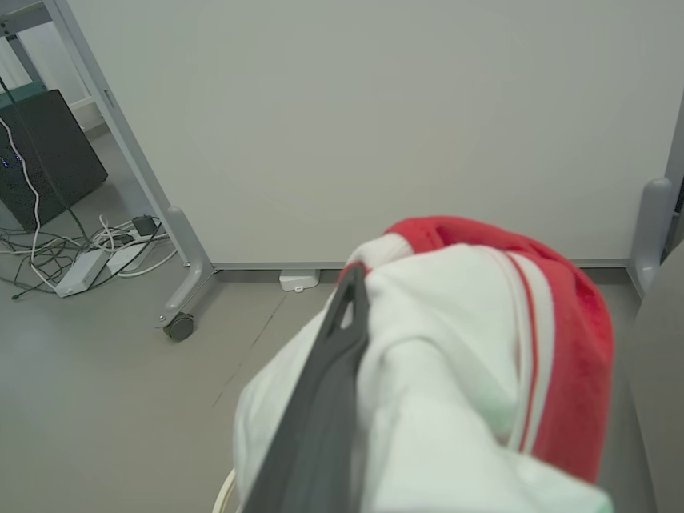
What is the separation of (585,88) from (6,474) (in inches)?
46.10

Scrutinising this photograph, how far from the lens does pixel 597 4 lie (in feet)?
1.54

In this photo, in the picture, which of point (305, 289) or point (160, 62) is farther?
point (305, 289)

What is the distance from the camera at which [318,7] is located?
0.58 metres

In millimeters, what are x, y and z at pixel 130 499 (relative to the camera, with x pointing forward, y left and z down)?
(627, 333, 384)

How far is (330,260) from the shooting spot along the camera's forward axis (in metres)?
0.89

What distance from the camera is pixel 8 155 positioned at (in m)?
1.61

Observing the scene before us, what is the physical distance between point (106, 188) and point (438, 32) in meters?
1.98

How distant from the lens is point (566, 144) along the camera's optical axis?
0.59m

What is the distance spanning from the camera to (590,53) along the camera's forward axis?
505mm

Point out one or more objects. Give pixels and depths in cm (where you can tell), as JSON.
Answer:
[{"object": "clothing", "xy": [474, 372]}, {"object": "dark box", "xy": [30, 159], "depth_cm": 171.6}]

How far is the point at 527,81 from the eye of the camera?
0.55 m

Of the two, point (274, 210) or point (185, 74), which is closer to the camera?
point (185, 74)

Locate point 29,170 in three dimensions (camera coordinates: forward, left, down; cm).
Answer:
(170.2, 131.2, -36.3)

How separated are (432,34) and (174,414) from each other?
0.79m

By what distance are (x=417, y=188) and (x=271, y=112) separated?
0.969 ft

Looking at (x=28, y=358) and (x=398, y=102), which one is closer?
(x=398, y=102)

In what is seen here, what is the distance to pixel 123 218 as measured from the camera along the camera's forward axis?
1.64m
